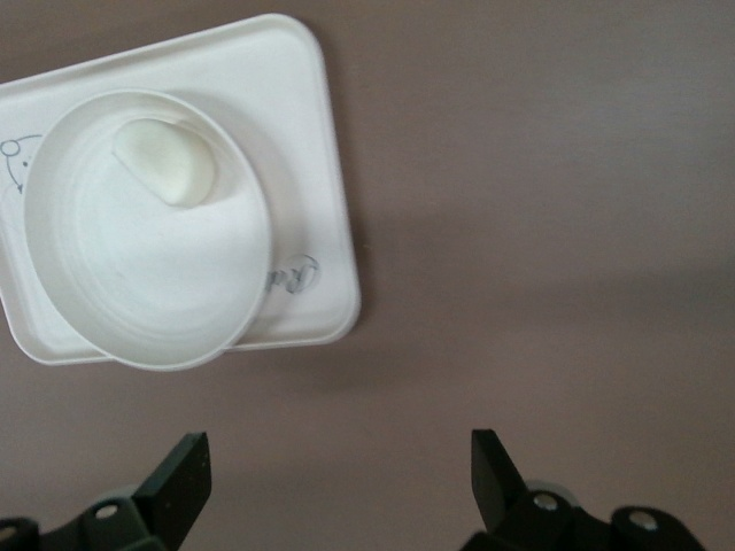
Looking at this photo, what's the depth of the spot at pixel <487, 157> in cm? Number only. 27.5
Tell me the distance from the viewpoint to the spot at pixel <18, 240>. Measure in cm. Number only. 35.5
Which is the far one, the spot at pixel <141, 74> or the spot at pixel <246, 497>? spot at pixel <246, 497>
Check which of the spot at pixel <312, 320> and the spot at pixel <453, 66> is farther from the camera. spot at pixel <312, 320>
